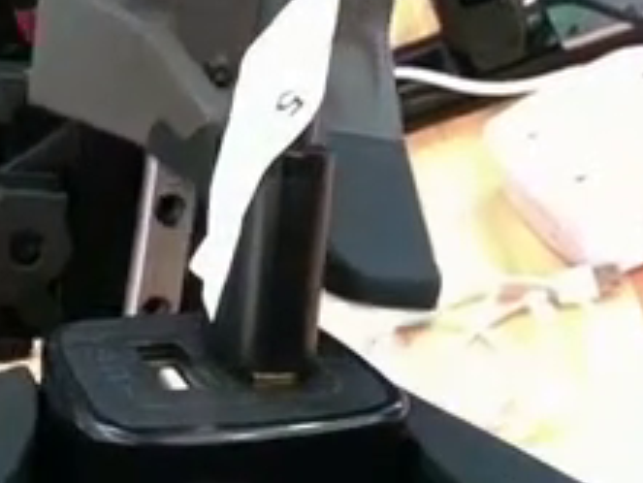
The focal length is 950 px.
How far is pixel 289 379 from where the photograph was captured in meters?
0.09

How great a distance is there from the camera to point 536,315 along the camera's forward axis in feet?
1.56

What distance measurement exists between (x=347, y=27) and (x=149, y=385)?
0.09 m

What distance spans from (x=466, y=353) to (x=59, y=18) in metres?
0.36

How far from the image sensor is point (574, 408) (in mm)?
431

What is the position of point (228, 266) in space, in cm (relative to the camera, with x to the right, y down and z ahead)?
(-0.9, 0.2, 9.1)

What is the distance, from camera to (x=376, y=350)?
19.50 inches

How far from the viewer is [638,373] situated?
43.2cm

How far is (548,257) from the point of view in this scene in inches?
19.73

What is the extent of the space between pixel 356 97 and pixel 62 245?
0.07m

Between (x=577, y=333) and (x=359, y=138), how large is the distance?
352mm

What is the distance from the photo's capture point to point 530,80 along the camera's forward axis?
1.932 feet

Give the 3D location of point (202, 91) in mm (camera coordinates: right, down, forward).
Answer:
(-17, -21, 130)

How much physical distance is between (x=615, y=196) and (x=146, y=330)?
0.39 m

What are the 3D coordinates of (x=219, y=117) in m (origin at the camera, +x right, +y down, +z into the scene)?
(-0.014, -0.016, 0.126)

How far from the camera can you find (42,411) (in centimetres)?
8.9

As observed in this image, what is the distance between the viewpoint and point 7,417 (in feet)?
0.29
